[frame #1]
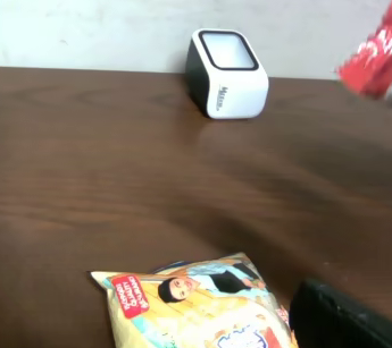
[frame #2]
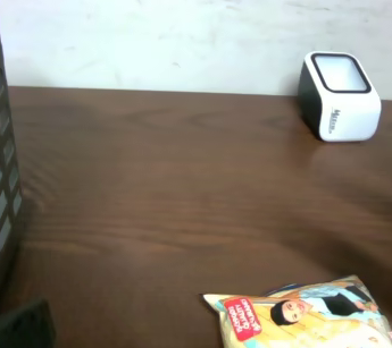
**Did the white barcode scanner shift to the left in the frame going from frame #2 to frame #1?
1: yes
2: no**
1: yes

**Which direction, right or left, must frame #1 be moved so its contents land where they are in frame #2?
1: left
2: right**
2: right

